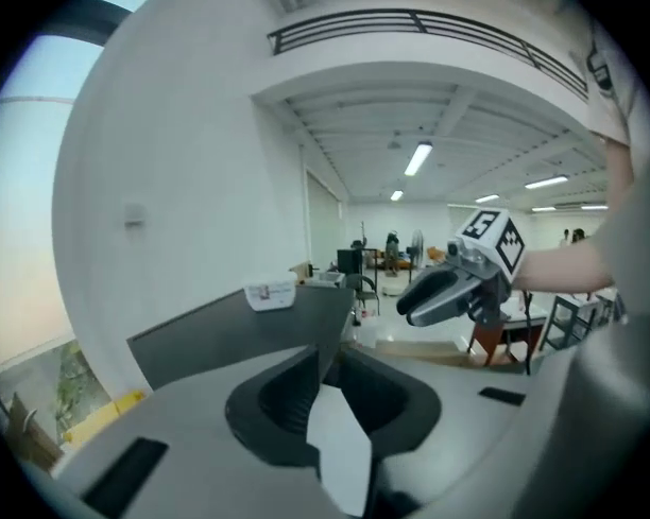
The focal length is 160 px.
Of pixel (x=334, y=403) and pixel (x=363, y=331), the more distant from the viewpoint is pixel (x=363, y=331).
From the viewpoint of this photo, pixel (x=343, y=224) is 515 centimetres away.
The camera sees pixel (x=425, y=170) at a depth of 304 centimetres.
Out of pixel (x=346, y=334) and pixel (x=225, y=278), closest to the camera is pixel (x=346, y=334).
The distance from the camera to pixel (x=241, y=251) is 113 centimetres.
